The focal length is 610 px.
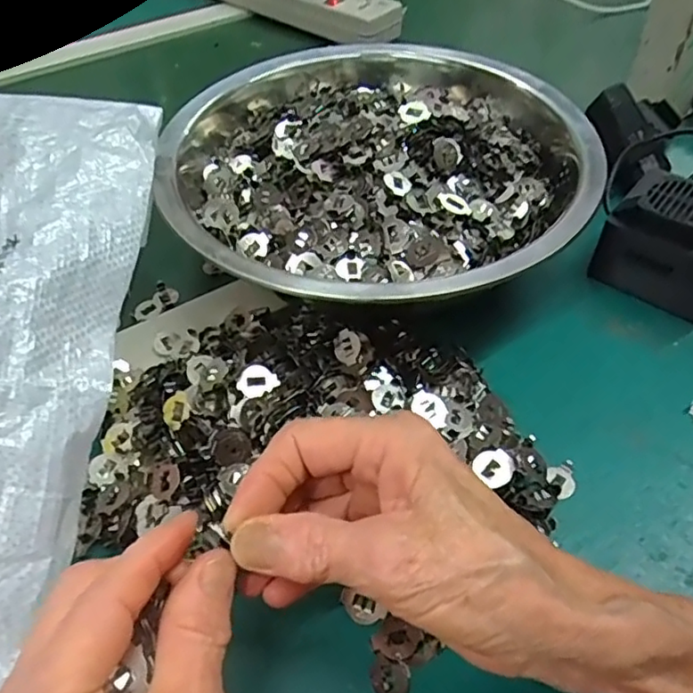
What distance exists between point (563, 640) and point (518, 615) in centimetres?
1.6

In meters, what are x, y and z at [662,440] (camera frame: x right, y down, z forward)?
(0.163, 0.048, 0.315)

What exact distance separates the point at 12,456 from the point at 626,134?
41.7cm

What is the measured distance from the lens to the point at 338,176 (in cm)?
34.8

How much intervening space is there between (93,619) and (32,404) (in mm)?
83

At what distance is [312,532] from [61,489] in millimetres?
94

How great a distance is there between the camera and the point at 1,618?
212mm

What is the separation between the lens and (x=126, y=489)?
292 mm

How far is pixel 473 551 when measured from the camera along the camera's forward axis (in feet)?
0.595

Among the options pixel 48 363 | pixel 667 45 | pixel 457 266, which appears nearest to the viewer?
pixel 48 363

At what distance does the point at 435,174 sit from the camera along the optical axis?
1.164ft

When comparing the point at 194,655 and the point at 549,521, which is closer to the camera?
the point at 194,655

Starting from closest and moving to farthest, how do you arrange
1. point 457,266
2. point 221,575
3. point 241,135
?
point 221,575 → point 457,266 → point 241,135

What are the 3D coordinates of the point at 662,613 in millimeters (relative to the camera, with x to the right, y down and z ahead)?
(97, 82, 187)

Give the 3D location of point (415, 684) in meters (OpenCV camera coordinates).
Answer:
(0.028, 0.135, 0.244)

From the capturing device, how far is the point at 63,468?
0.221m

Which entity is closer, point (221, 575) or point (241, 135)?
point (221, 575)

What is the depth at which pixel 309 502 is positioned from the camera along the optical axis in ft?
0.784

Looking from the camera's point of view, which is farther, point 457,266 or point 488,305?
point 488,305

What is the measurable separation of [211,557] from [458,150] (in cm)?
27.4

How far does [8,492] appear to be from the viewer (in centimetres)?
21.3

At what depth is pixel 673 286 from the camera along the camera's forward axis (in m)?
0.358

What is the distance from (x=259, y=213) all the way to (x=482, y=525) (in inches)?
9.27
